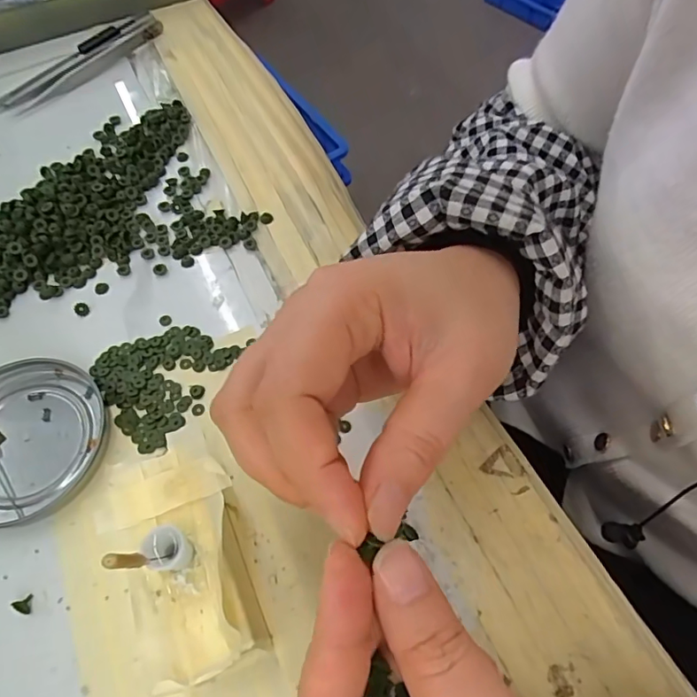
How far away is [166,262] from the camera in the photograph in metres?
0.29

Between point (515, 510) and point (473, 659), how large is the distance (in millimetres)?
101

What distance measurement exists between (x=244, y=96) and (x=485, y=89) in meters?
1.74

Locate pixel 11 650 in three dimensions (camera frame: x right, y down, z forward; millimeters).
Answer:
(-132, 119, 194)

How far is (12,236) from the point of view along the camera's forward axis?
290mm

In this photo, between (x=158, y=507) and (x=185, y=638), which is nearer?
(x=185, y=638)

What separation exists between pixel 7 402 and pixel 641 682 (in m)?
0.30

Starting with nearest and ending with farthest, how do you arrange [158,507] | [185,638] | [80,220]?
1. [185,638]
2. [158,507]
3. [80,220]

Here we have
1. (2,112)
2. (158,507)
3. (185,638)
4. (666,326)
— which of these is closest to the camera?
(185,638)

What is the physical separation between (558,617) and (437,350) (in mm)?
119

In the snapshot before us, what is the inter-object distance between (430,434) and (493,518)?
8.8 cm

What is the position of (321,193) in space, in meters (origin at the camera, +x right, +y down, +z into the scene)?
(-0.016, -0.089, 0.304)

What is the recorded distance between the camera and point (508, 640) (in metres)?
0.19

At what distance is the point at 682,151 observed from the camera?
7.66 inches

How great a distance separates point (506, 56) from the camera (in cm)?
189.9

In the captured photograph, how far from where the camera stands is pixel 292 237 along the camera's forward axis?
0.943 feet

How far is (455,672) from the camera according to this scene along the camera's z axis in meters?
0.12

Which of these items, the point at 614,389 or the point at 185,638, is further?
the point at 614,389

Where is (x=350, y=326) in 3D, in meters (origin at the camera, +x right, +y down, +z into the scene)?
(0.000, -0.006, 0.148)

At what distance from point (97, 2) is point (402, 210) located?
0.35 m

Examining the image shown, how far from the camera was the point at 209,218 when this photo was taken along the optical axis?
0.30 meters

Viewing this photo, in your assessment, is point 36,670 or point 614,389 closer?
point 36,670

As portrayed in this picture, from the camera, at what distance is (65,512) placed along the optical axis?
22.0 centimetres
